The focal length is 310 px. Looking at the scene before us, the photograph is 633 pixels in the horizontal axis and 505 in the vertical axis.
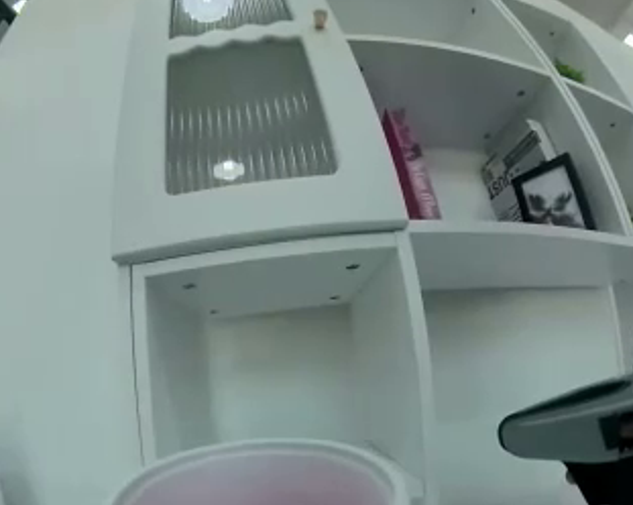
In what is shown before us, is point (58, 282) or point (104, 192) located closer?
point (58, 282)

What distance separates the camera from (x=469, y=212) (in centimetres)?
64.8

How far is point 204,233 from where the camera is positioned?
0.934 ft

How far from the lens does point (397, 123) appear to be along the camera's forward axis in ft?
1.625

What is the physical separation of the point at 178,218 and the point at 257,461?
9.97 inches

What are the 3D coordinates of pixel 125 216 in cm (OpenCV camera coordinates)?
(-18.9, -4.7, 28.5)

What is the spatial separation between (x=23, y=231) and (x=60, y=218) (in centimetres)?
14.1

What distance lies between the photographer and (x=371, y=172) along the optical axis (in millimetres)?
332

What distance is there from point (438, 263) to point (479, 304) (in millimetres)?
241

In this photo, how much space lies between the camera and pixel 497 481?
469 mm

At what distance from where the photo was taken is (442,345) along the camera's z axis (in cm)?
56.0

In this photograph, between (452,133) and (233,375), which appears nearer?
(233,375)

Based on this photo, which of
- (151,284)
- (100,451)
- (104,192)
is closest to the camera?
(151,284)

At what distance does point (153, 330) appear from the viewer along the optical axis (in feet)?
0.887

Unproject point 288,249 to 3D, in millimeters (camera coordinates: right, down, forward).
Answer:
(-27, -3, 302)

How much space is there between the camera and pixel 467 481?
1.528 feet

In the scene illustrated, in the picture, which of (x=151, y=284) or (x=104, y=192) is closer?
(x=151, y=284)

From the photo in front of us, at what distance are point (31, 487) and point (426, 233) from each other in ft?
3.136

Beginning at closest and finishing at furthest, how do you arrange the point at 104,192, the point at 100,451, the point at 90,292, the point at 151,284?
the point at 151,284
the point at 100,451
the point at 90,292
the point at 104,192

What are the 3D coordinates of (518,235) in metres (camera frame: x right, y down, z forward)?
(0.233, -0.032, 0.354)

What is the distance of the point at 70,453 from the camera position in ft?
1.421

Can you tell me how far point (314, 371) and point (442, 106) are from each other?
0.544 m

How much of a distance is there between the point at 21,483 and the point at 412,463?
886 millimetres
